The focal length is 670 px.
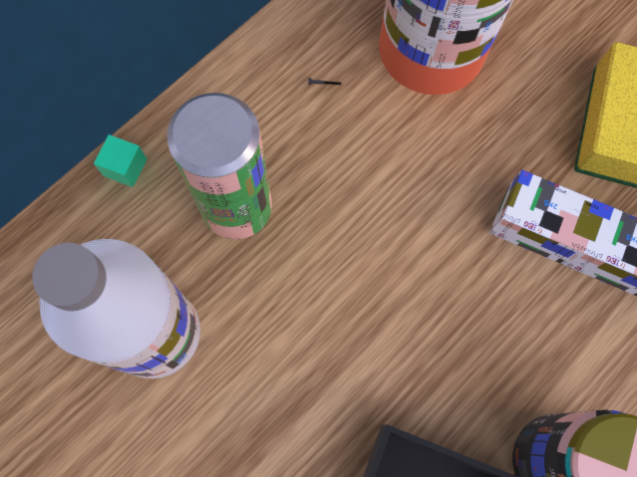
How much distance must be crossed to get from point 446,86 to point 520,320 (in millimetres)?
190

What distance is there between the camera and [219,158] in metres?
0.377

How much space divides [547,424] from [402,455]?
100 millimetres

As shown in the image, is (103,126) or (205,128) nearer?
(205,128)

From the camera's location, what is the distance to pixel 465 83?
1.754 feet

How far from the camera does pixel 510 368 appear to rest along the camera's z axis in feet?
1.569

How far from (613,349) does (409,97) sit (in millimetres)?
246

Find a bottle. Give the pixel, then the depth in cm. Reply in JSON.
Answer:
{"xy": [115, 308], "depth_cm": 33.5}

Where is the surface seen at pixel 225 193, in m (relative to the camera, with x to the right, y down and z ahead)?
(-0.056, -0.027, 0.405)

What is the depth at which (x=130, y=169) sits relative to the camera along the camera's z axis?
497 mm

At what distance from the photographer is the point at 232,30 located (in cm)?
153.7

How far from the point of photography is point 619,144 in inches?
19.09

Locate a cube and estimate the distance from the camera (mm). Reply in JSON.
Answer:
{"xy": [121, 160], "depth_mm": 494}

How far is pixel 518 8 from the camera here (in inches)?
22.16

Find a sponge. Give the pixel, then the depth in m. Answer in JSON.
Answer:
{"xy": [635, 118], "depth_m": 0.491}

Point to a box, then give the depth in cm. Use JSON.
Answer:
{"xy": [623, 251], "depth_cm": 46.5}

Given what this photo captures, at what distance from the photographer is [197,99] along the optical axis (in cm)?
38.8

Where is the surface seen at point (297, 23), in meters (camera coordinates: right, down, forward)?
(-0.017, -0.179, 0.557)

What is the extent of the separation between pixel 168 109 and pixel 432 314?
0.260m
